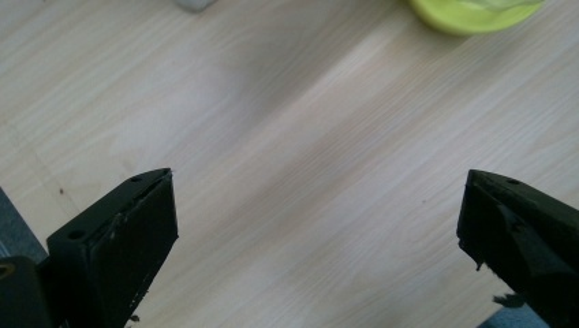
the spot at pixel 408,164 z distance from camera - 20 cm
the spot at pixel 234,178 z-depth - 21 cm
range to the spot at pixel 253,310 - 20 cm
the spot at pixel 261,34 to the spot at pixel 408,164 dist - 14 cm
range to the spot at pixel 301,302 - 20 cm
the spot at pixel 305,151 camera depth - 21 cm
